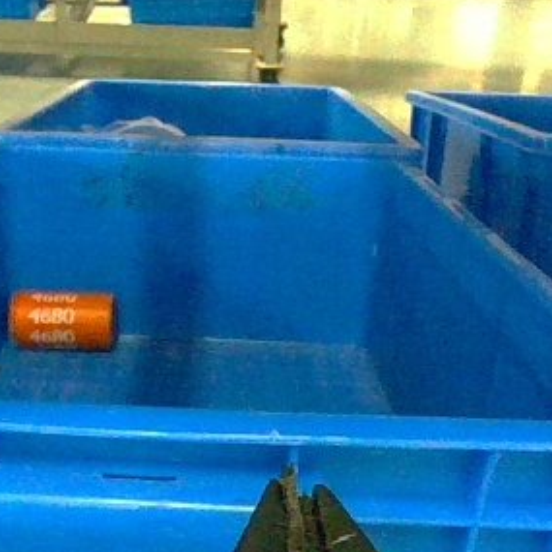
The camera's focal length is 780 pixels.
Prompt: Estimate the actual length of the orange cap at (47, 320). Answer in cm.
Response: Roughly 7.9 cm at its longest.

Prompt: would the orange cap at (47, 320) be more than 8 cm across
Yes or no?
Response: No

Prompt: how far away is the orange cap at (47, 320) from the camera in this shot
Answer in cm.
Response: Depth: 58.9 cm.

